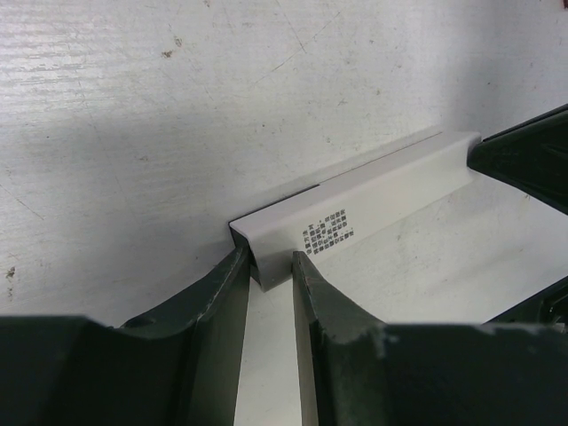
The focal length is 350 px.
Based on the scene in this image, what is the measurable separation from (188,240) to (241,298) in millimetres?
39

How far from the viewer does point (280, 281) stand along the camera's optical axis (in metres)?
0.15

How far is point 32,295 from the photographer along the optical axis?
0.418ft

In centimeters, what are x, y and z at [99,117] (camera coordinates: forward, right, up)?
(12.5, -6.6, 3.6)

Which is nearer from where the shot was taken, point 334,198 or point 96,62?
point 96,62

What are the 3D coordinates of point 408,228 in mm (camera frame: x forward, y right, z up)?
(222, 81, -7)

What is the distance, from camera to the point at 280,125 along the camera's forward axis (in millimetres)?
161

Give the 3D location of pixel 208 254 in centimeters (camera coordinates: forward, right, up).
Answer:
(15.8, -3.4, -1.7)

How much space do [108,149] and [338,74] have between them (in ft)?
0.36

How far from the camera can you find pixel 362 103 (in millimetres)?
182

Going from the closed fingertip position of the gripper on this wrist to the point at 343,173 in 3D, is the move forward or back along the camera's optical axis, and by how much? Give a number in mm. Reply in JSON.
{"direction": "forward", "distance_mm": 36}

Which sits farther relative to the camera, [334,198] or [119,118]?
[334,198]

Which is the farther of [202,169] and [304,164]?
[304,164]

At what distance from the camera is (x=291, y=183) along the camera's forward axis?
172mm

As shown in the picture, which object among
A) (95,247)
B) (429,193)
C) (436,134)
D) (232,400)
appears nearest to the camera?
(232,400)

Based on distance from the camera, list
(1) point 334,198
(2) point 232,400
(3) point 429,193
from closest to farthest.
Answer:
1. (2) point 232,400
2. (1) point 334,198
3. (3) point 429,193

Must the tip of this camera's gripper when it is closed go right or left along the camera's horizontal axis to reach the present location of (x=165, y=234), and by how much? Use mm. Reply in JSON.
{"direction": "left", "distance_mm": 44}

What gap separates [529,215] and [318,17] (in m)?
0.26

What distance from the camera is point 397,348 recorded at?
3.2 centimetres

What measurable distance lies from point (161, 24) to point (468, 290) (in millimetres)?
274

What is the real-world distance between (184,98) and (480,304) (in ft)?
0.93

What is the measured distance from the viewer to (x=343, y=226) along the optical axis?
6.45 inches

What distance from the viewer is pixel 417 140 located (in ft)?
0.68

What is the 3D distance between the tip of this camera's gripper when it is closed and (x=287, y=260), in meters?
0.008

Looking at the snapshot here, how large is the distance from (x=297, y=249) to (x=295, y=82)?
0.252 feet

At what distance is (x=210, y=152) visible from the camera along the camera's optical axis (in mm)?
148

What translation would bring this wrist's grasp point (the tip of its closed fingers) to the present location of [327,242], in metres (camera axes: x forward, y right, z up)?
(0.012, 0.026, 0.005)
